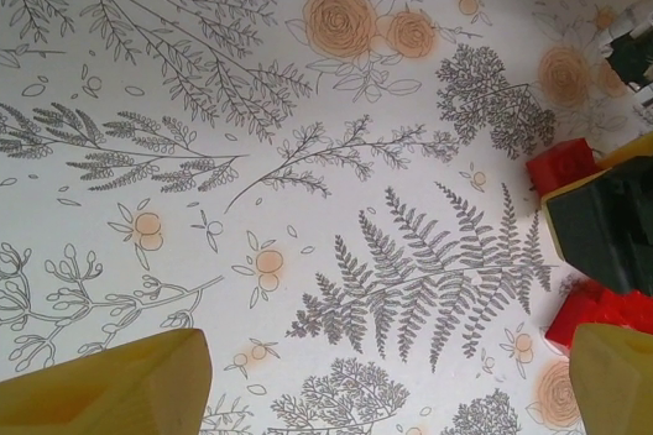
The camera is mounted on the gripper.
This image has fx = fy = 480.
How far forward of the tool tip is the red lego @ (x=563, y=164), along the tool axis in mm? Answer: 179
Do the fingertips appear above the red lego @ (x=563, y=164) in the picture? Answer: no
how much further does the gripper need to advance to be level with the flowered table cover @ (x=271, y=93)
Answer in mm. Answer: 165
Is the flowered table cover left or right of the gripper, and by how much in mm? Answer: left by 58
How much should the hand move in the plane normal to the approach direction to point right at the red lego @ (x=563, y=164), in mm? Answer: right by 101, down by 45
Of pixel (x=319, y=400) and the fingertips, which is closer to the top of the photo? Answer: the fingertips
